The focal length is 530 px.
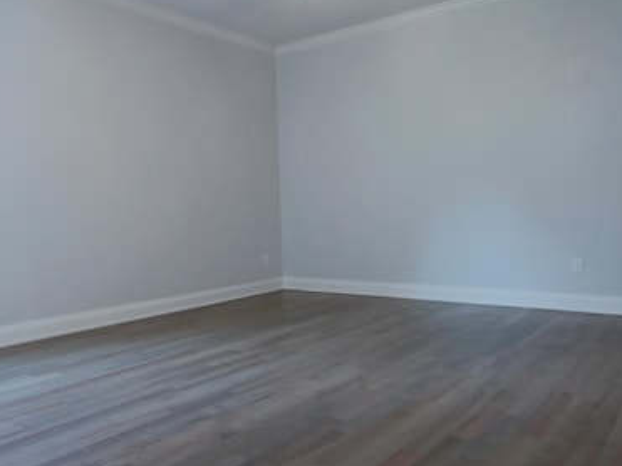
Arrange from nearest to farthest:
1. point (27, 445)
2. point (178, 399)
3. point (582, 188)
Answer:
point (27, 445) → point (178, 399) → point (582, 188)

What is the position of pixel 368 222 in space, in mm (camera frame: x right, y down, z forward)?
(611, -115, 5739)

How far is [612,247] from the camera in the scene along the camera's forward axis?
441cm

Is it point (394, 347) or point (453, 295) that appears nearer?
point (394, 347)

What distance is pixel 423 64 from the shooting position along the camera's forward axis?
5.28 metres

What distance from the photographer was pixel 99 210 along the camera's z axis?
14.5 ft

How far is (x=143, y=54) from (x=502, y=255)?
374 cm

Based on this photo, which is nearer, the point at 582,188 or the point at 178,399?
the point at 178,399

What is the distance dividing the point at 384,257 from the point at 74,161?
3138 mm

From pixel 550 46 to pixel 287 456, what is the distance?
13.7 ft

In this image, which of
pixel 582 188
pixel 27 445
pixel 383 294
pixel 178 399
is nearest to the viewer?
pixel 27 445

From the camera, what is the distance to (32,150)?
3951 millimetres

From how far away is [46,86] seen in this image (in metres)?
4.03

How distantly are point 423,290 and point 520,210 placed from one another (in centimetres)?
121

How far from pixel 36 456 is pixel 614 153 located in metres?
4.50

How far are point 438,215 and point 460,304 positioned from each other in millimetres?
888

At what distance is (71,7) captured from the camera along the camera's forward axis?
420cm

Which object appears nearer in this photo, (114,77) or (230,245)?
(114,77)

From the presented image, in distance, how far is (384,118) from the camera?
219 inches

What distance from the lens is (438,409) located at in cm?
244

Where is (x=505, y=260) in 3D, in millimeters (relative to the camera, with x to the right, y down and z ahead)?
(1773, 255, 4893)

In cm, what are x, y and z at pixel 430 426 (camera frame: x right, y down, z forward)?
(50, 82, 225)

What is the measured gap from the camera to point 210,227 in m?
5.44
